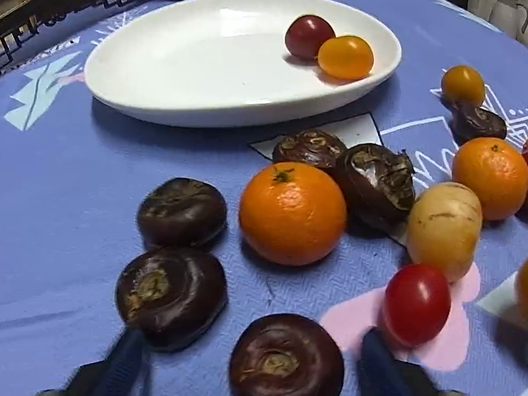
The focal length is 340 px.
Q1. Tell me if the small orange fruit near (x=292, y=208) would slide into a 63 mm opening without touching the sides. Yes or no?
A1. Yes.

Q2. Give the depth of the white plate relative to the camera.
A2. 254 mm.

